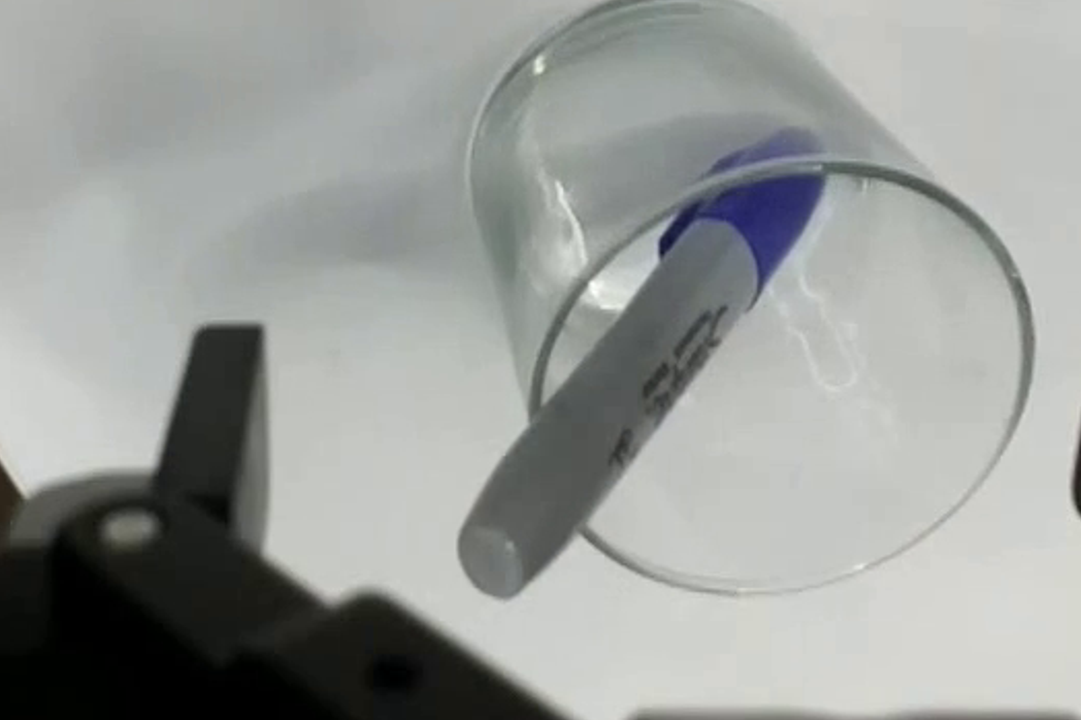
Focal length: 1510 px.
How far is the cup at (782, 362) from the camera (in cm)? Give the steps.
Real span ≈ 11.8 cm
Endpoints: (608, 3), (878, 561)
Span in the image = sqrt((878 - 608)^2 + (561 - 3)^2) = 620 px
Distance from the camera = focal length * real span / span in the image = 1510 * 11.8 / 620 = 28.7 cm
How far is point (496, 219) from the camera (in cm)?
31.2
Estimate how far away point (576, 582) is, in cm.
37.9
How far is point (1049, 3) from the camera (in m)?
0.31
